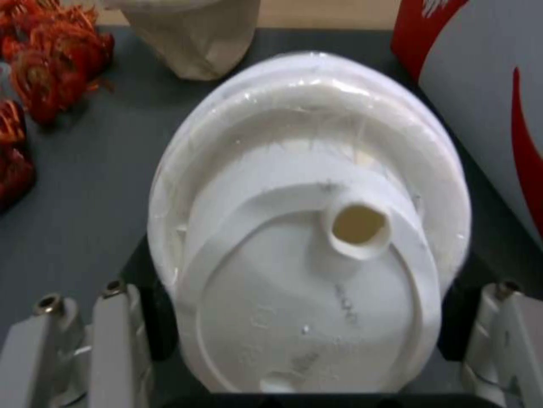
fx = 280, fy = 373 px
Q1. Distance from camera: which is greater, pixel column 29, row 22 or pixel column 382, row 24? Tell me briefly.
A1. Probably pixel column 382, row 24.

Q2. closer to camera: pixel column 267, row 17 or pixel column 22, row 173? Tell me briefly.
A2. Looks like pixel column 22, row 173.

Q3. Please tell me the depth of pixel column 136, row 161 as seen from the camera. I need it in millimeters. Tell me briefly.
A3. 188mm, roughly.

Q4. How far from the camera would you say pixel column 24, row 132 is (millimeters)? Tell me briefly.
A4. Roughly 181mm.

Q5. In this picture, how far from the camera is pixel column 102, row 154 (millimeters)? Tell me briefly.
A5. 193mm from the camera.

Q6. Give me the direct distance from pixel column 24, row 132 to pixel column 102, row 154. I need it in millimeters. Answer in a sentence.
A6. I get 48mm.

